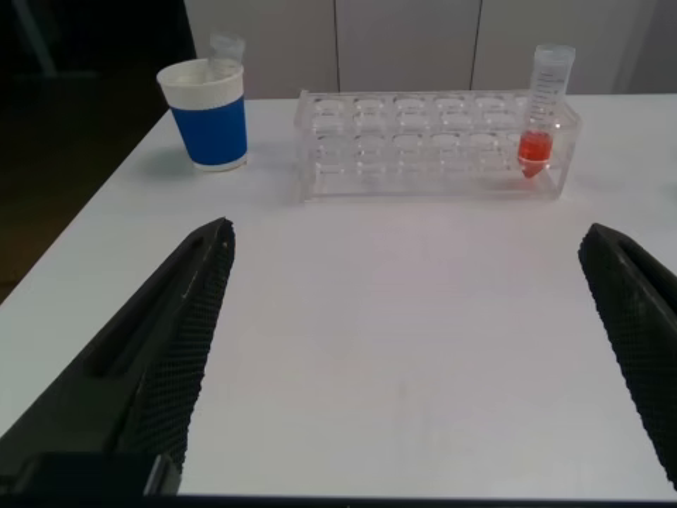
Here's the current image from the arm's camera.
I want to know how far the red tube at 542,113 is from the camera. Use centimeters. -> I'd say 36.7 centimeters.
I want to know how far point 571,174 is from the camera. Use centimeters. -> I'd say 43.4 centimeters.
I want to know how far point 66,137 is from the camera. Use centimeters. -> I'd say 234.8 centimeters.
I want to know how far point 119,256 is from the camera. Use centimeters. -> I'd say 37.3 centimeters.
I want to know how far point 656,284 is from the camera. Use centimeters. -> I'd say 9.2 centimeters.
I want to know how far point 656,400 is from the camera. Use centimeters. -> I'd say 8.4 centimeters.
